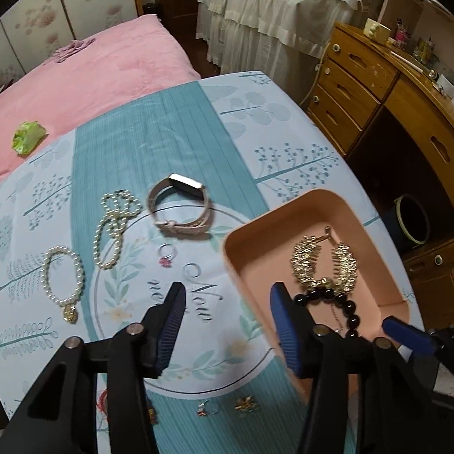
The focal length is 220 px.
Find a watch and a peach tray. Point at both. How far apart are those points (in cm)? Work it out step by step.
Watch: at (182, 183), depth ≈ 22.3 cm
Peach tray: at (258, 249), depth ≈ 21.2 cm
Gap across the image ≈ 10.3 cm
Depth gap = 22.3 - 21.2 = 1.1 cm
Straight-line distance = √(gap across the image² + depth gap²) = √(10.3² + 1.1²) = 10.4 cm
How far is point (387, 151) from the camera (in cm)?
73.8
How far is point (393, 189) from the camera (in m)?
0.898
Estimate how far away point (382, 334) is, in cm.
17.6
